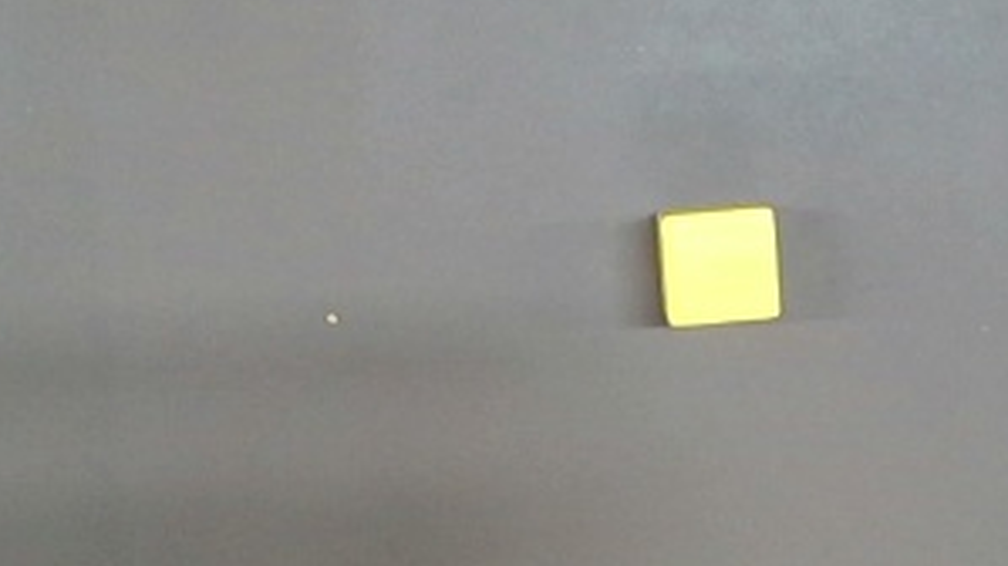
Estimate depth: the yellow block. 578 millimetres.
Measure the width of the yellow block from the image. 51 millimetres.
